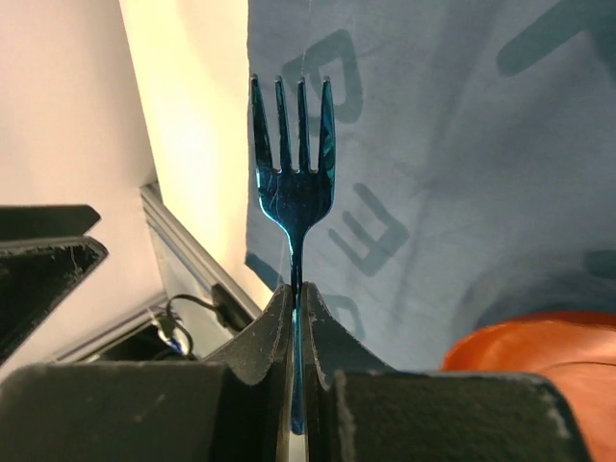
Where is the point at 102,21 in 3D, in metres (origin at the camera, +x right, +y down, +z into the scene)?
(-0.225, -0.233, 0.409)

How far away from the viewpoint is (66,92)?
1.418 ft

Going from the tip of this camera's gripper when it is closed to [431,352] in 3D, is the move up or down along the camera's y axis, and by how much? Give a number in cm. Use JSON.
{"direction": "down", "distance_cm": 5.2}

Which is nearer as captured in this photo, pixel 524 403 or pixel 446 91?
pixel 524 403

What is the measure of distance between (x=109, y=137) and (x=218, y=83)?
0.987ft

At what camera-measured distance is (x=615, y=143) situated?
11.5cm

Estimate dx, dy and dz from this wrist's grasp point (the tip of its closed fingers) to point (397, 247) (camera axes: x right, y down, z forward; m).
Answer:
(0.054, -0.013, 0.062)

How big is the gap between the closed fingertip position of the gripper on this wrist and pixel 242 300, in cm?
31.2

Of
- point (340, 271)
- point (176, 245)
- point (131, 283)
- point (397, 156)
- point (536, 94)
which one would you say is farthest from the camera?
point (131, 283)

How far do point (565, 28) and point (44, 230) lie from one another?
0.914 ft

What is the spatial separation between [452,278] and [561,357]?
56 millimetres

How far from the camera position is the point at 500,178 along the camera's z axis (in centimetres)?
14.8

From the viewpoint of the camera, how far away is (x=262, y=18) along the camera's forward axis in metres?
0.209

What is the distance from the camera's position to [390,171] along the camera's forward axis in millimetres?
189

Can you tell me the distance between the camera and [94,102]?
460mm

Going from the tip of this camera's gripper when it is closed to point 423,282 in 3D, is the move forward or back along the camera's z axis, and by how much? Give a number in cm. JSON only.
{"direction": "forward", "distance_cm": 5.9}

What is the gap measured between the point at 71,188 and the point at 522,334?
55.2 cm

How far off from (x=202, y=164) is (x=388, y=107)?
23.5 cm

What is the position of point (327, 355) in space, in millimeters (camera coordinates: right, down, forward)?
(4, 25, 77)

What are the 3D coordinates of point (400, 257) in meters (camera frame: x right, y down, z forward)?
(0.052, 0.013, 0.213)

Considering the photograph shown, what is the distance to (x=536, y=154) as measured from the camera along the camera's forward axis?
0.134 metres

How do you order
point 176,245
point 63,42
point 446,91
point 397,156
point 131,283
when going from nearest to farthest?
1. point 446,91
2. point 397,156
3. point 63,42
4. point 176,245
5. point 131,283

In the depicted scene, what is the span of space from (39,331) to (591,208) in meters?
0.744

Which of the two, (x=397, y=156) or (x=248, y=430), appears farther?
(x=397, y=156)

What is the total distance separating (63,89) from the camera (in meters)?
0.428

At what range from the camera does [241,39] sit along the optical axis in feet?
0.765
